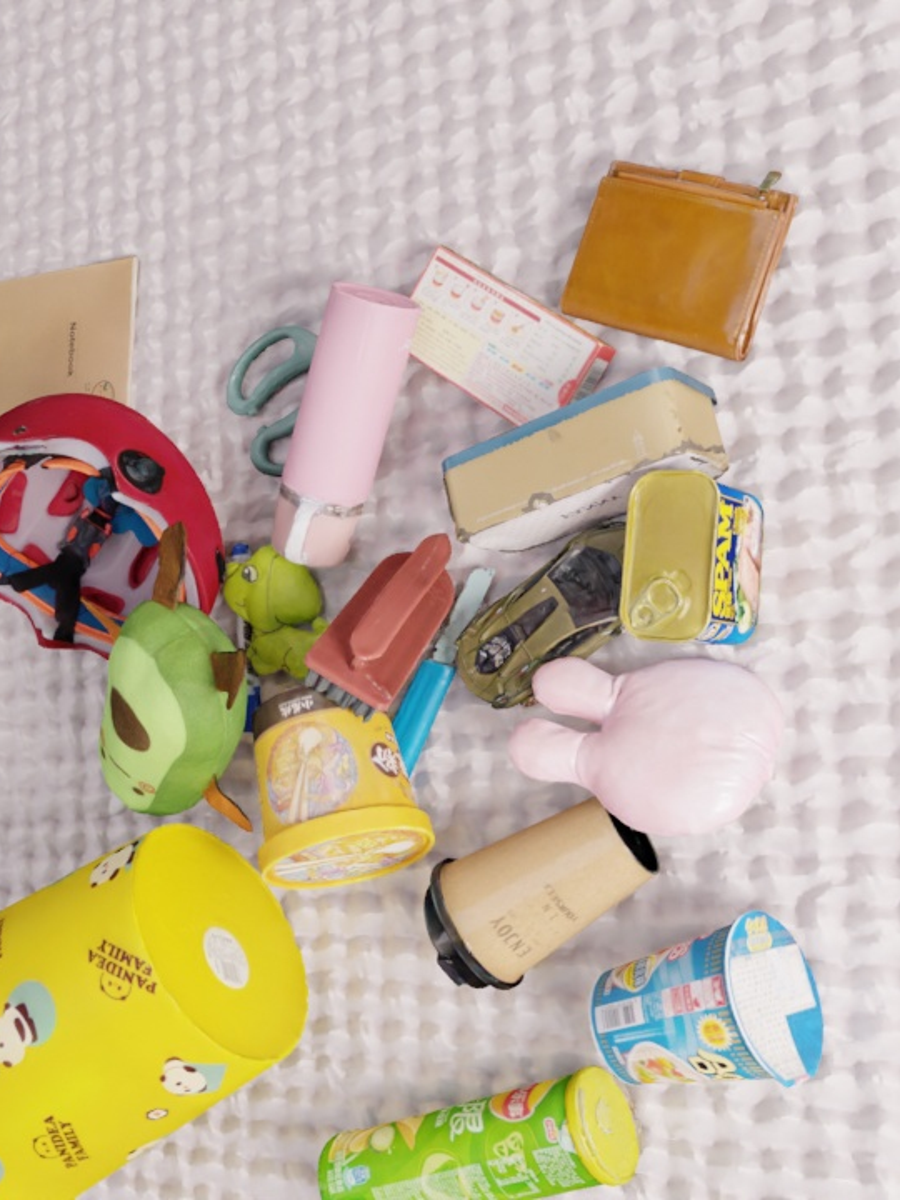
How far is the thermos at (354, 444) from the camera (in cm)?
108.1
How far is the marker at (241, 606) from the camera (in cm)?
117.8
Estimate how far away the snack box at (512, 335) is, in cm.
105.3
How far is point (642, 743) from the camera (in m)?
0.908
